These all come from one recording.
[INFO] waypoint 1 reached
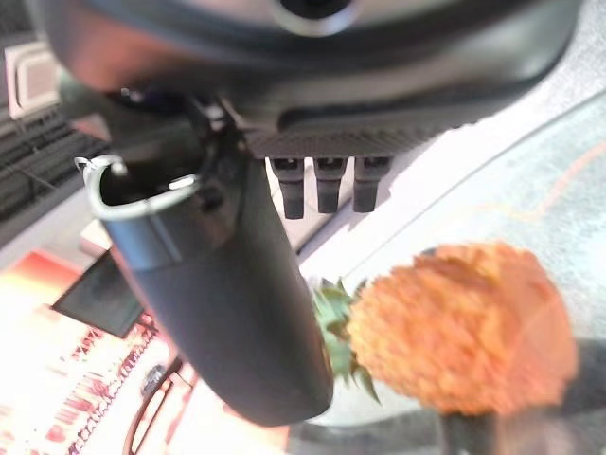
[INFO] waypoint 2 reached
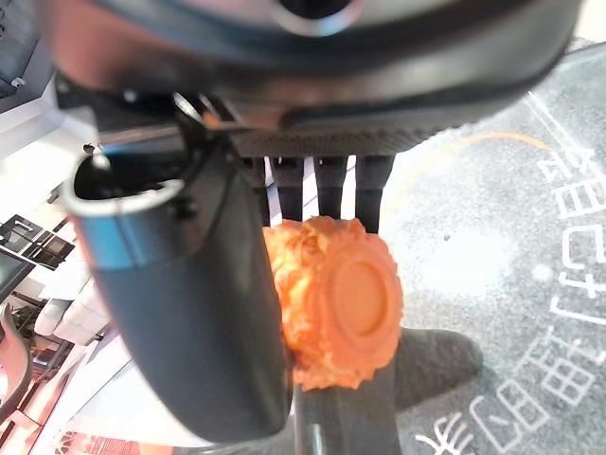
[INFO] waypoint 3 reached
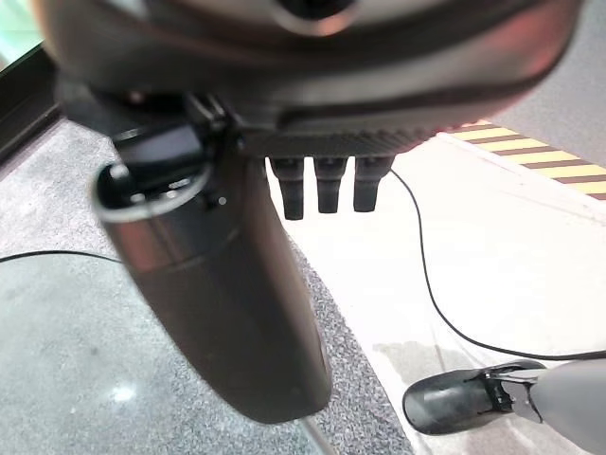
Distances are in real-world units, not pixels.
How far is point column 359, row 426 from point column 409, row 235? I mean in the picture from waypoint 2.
The distance separating point column 359, row 426 and point column 409, row 235 is roughly 11.6 centimetres.
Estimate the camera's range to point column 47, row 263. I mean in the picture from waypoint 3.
In camera coordinates, point column 47, row 263 has a depth of 64.4 centimetres.
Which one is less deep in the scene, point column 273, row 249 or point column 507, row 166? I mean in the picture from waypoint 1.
When point column 273, row 249 and point column 507, row 166 are compared by distance to the camera, the closer is point column 273, row 249.
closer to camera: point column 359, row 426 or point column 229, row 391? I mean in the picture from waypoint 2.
Of point column 359, row 426 and point column 229, row 391, the one in front from the camera's view is point column 229, row 391.
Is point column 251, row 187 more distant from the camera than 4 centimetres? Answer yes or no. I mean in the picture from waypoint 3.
yes
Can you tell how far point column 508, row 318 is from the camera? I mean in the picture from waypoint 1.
The distance from the camera to point column 508, row 318 comes out to 12.1 centimetres.
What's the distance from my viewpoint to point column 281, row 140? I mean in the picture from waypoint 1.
Point column 281, row 140 is at a depth of 6.0 centimetres.
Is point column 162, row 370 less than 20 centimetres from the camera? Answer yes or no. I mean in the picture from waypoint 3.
no
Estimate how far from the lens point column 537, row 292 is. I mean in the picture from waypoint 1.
Point column 537, row 292 lies at roughly 12.5 centimetres from the camera.
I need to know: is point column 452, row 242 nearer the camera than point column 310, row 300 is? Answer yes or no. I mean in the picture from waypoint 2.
no
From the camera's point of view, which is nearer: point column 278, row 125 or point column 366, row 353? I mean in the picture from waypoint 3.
Weighing point column 278, row 125 against point column 366, row 353 for camera distance, the nearer is point column 278, row 125.
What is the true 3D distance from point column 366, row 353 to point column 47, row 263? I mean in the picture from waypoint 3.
The straight-line distance between point column 366, row 353 and point column 47, row 263 is 72.2 centimetres.
